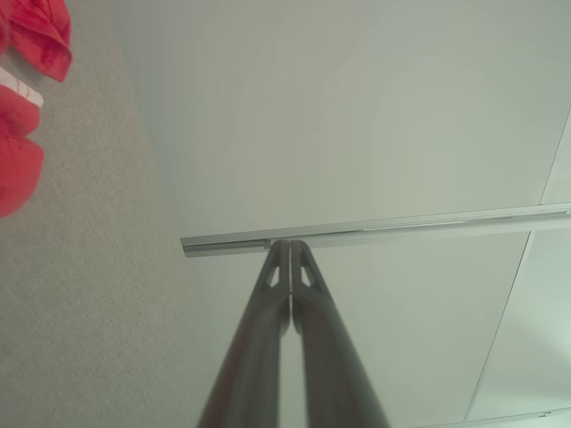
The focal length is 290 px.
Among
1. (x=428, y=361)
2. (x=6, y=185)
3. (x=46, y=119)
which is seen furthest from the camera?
(x=428, y=361)

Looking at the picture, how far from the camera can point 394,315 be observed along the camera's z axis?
36.40 inches

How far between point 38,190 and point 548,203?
1.05 meters

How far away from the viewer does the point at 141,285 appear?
312mm

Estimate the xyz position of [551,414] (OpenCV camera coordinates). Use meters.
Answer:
(1.271, 0.959, 1.226)

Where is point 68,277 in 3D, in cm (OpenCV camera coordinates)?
(-15.9, 4.7, 21.1)

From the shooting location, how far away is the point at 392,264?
0.84 meters

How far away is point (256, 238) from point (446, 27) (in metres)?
0.65

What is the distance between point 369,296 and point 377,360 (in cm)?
30.3

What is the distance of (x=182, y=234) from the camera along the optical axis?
2.550ft

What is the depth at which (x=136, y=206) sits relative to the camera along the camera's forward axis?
1.079 ft

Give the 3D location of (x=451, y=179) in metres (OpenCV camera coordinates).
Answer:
(0.427, -0.088, 0.727)

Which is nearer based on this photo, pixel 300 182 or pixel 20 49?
pixel 20 49

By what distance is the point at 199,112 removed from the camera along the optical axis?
2.140 ft

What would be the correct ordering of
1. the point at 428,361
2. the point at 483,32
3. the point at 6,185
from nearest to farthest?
the point at 6,185
the point at 483,32
the point at 428,361

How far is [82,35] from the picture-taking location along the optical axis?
10.76 inches

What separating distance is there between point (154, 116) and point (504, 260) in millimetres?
1050

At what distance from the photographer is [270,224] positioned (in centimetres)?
77.4

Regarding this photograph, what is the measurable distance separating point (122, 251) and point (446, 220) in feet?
2.56

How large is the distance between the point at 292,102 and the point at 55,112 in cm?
50.3

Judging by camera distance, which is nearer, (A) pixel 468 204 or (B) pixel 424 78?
(B) pixel 424 78

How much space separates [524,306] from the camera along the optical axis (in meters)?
0.93

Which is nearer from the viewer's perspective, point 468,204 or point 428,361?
point 468,204
